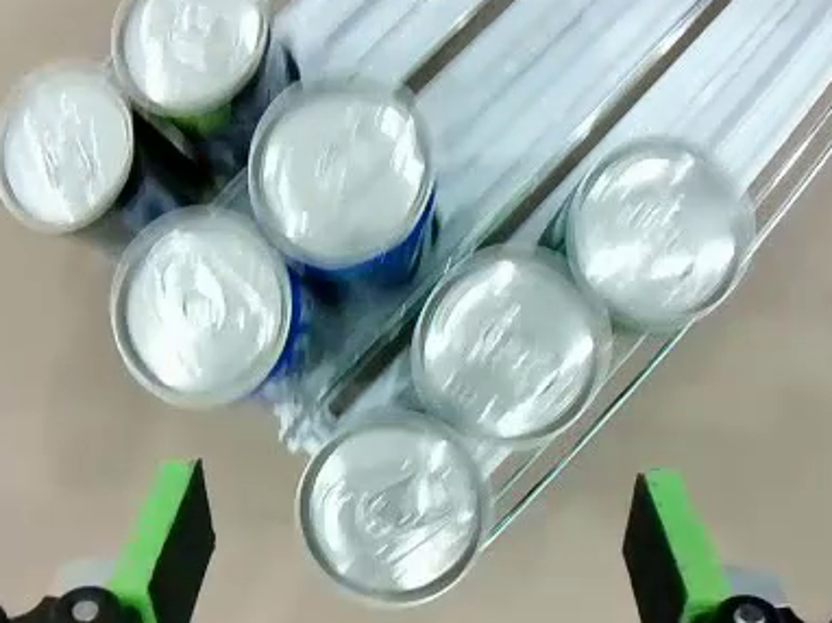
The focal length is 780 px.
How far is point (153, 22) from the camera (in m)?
0.238
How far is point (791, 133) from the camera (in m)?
0.349
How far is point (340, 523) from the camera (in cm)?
20.3
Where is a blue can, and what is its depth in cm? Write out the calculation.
Pixel: (343, 186)
Edge pixels: (249, 184), (434, 184)
Apparent size = 434 - 249 = 185 px
Real size ≈ 5.1 cm
Distance = focal length · real size / apparent size = 780 · 5.1 / 185 = 21.5 cm
